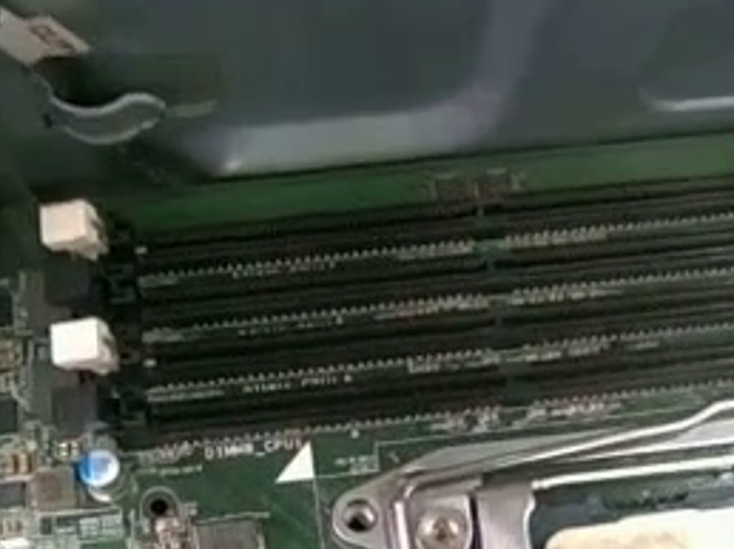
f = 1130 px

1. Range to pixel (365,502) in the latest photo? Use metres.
About 0.183 meters.
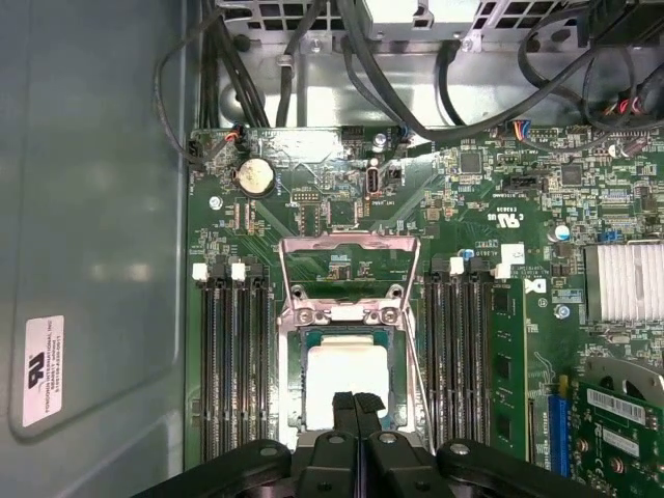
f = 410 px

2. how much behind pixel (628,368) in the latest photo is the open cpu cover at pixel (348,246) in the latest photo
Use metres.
About 0.056 meters.
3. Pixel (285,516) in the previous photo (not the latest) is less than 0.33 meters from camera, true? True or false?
True.
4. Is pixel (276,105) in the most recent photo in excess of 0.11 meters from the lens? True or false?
True.
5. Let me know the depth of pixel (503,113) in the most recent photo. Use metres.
About 0.228 meters.
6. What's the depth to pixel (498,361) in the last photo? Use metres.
About 0.214 meters.
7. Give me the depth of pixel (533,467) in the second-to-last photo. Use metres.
About 0.183 meters.
